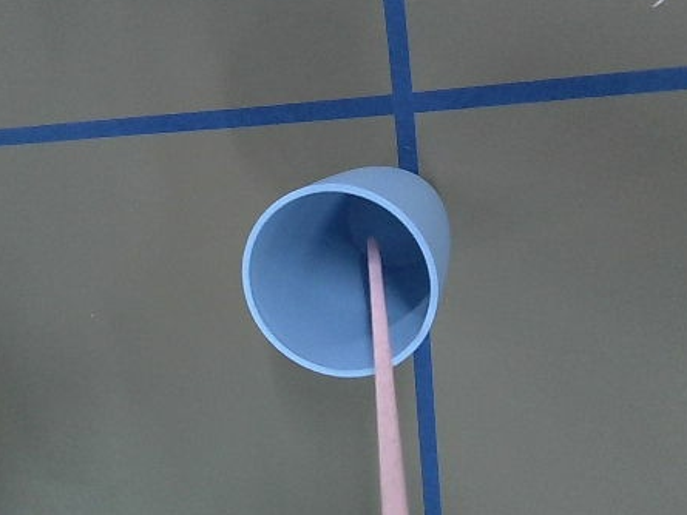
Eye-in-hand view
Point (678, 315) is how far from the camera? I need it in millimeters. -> The camera is 346 mm from point (678, 315).
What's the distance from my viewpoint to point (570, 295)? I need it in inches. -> Point (570, 295) sits about 14.1 in away.
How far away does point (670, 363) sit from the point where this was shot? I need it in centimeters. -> 35.4 cm, roughly.
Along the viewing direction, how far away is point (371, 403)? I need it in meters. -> 0.408 m.
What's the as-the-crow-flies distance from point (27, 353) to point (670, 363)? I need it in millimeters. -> I'd say 389 mm.
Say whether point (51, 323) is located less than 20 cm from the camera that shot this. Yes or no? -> no
